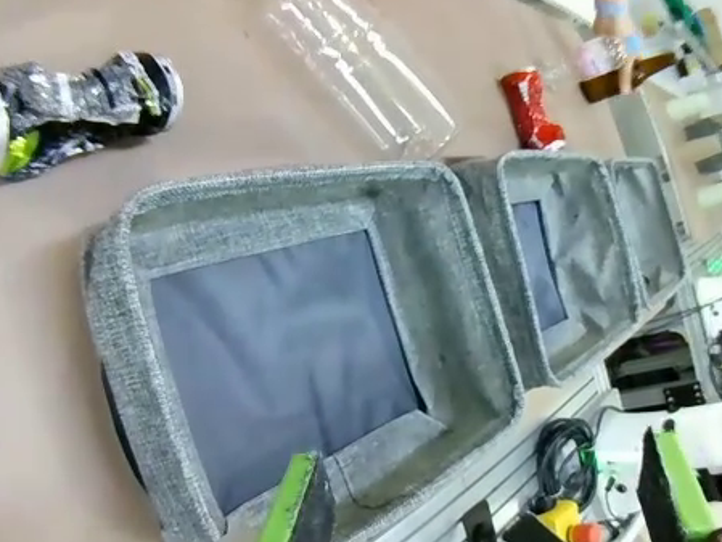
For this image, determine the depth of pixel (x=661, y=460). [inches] Pixel (x=661, y=460) is at a depth of 4.4 in.
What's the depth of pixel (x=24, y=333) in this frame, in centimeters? Seen from the camera, pixel (x=24, y=333) lies at a depth of 29.2 cm.
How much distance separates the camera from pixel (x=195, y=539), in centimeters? In camera coordinates, pixel (x=195, y=539) has a depth of 27.3 cm.
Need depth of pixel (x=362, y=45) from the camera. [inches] From the lens, pixel (x=362, y=45) is about 22.3 in away.
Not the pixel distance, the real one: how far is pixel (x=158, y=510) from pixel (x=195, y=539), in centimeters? The vector from pixel (x=158, y=510) to pixel (x=195, y=539) has a length of 3.0 cm.
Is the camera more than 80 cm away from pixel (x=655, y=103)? yep
